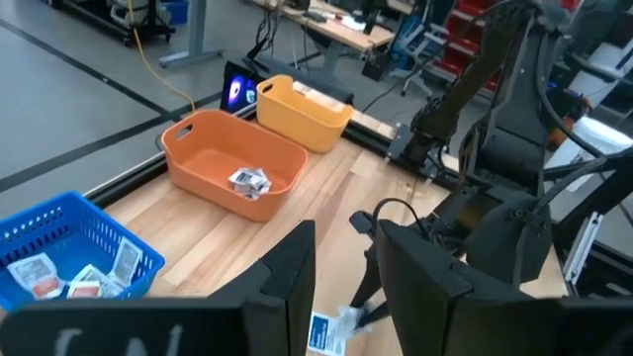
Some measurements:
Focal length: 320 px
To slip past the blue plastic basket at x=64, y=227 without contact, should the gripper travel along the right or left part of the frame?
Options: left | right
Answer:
right
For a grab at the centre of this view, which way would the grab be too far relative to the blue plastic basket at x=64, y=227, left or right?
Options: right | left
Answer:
right
